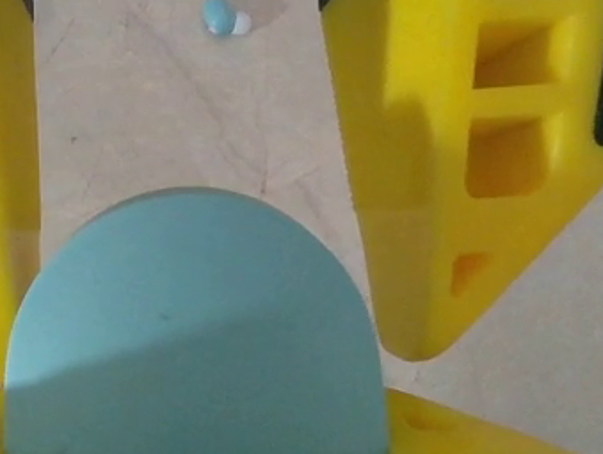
Identify whichever of the spot at pixel column 360, row 340 and the spot at pixel column 299, row 216 lies farther from the camera.
1: the spot at pixel column 360, row 340
2: the spot at pixel column 299, row 216
Answer:
2: the spot at pixel column 299, row 216
Identify whichever of the spot at pixel column 249, row 453 and the spot at pixel column 506, row 157 lies farther from the camera.
1: the spot at pixel column 249, row 453
2: the spot at pixel column 506, row 157
Answer:
2: the spot at pixel column 506, row 157
Identify whichever of the spot at pixel column 399, row 125 and the spot at pixel column 70, row 342 lies farther from the camera.
1: the spot at pixel column 399, row 125
2: the spot at pixel column 70, row 342
Answer:
1: the spot at pixel column 399, row 125
Taking 6 cm as the threshold, is the spot at pixel column 440, row 285 beyond it from the camera?
1: No
2: Yes
Answer:
2: Yes
